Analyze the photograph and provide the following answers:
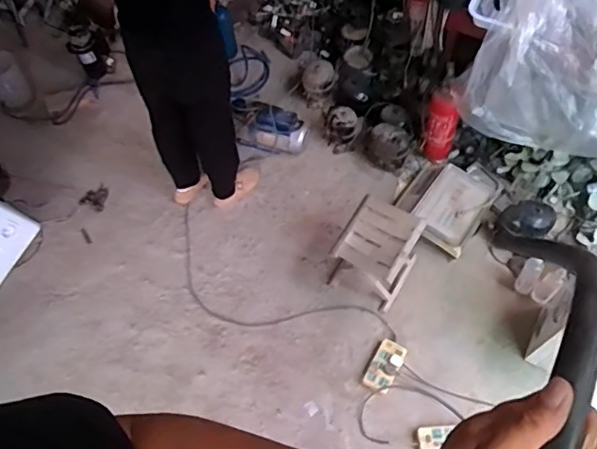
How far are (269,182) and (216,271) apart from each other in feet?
1.402

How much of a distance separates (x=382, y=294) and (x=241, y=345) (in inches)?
21.18

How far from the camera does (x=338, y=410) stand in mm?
1834

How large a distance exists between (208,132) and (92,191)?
57.3cm

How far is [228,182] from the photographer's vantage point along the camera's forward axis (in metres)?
2.117

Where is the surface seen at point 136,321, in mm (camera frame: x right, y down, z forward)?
(-610, 364, 2031)

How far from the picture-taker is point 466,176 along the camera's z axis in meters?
2.076

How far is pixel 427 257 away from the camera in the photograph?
1989 mm

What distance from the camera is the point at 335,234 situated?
2060 mm

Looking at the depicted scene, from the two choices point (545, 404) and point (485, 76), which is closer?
point (545, 404)

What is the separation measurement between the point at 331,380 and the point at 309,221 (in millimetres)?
609

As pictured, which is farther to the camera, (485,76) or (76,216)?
(76,216)

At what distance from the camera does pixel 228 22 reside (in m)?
2.353

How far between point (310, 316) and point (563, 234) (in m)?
0.988

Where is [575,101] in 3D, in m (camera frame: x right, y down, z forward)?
(0.891, -0.396, 1.741)

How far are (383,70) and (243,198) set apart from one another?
849 millimetres

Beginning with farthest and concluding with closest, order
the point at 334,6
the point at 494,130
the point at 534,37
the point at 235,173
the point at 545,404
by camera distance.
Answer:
the point at 334,6 → the point at 235,173 → the point at 494,130 → the point at 534,37 → the point at 545,404

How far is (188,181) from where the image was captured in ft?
6.944

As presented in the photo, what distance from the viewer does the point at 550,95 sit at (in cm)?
176.7

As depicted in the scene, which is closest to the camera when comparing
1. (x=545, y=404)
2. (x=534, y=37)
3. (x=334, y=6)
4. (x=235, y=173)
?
(x=545, y=404)

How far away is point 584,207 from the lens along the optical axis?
6.510ft

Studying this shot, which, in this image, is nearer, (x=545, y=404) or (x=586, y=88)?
(x=545, y=404)

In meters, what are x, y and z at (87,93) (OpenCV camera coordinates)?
(-0.932, -0.580, 2.392)
